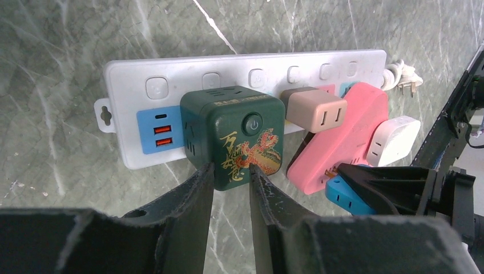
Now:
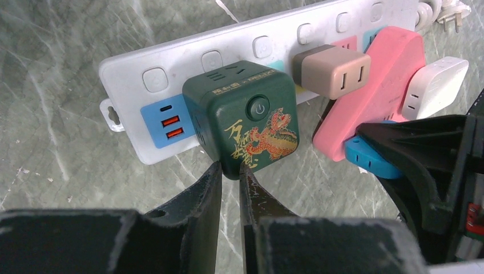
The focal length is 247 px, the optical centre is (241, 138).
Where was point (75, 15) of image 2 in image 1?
[87, 36]
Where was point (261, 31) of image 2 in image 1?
[257, 64]
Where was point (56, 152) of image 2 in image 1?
[54, 166]
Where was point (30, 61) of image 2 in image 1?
[39, 76]
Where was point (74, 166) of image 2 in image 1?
[71, 181]
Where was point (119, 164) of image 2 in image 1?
[116, 179]
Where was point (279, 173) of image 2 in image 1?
hidden
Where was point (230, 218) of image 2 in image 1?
[219, 235]
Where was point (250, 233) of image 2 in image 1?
on the gripper
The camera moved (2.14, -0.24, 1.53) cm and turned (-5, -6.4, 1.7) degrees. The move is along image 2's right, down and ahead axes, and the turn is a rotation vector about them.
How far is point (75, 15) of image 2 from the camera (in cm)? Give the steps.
Same point in image 1: (87, 36)
Lens distortion: small
Corrected for the turn = (87, 36) rotated by (5, 6.4, -1.7) degrees = (115, 21)
Parallax in x = 115 - 75 = 40 px
Pixels from centre = 115 - 241 = -126 px
Depth = (focal length * move right - pixels from centre * move ahead) / parallax = (247 * 2.14 - (-126) * 1.53) / 40 = (528.58 - (-192.78)) / 40 = 721.36 / 40 = 18.0 cm
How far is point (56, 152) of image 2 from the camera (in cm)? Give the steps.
Same point in image 1: (54, 166)
Lens distortion: small
Corrected for the turn = (54, 166) rotated by (5, 6.4, -1.7) degrees = (96, 148)
Parallax in x = 96 - 56 = 40 px
Pixels from centre = 96 - 241 = -145 px
Depth = (focal length * move right - pixels from centre * move ahead) / parallax = (247 * 2.14 - (-145) * 1.53) / 40 = (528.58 - (-221.85)) / 40 = 750.43 / 40 = 18.8 cm
